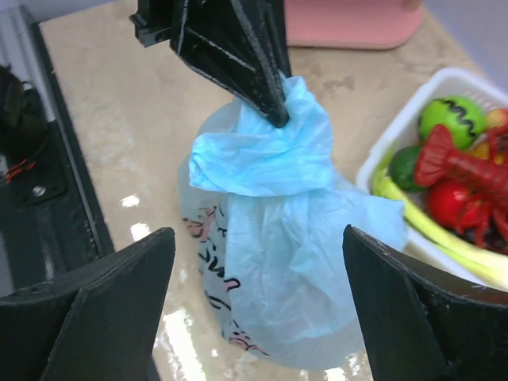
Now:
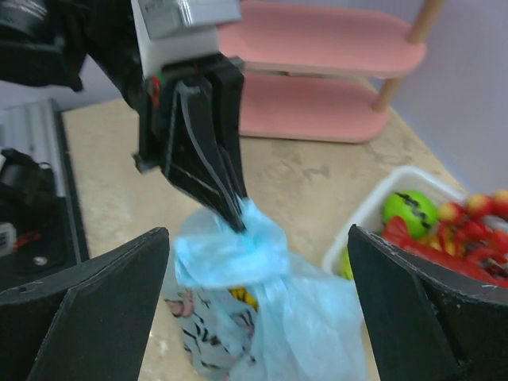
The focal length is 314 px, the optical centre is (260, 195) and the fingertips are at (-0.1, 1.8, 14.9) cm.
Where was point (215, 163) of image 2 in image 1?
[253, 18]
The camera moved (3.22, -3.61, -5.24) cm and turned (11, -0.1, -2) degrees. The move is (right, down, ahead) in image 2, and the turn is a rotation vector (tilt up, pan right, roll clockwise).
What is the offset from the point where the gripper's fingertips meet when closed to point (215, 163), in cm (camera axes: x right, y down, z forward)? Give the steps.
Match in image 1: (253, 18)
Lens distortion: small
Without the rotation = (253, 18) rotated by (-11, 0.1, 2) degrees = (259, 90)
Parallax in y = 90 - 163 = -73 px
Pixels from centre = 90 - 195 = -105 px
Depth = (focal length * move down - pixels from centre * move ahead) / parallax = (314 * (-3.61) - (-105) * (-5.24)) / (-73) = (-1133.54 - 550.2) / (-73) = -1683.74 / (-73) = 23.1 cm
Right of the camera = (x - centre x) * depth / focal length = (215 - 260) * 23.1 / 314 = -3.3 cm
Down from the camera = (y - centre y) * depth / focal length = (163 - 195) * 23.1 / 314 = -2.4 cm
From the fingertips = (right, down, depth) - fingertips = (-3.3, -2.4, 23.1) - (-0.1, 1.8, 14.9) = (-3.2, -4.2, 8.2) cm
Is that point where the fingertips would close? no
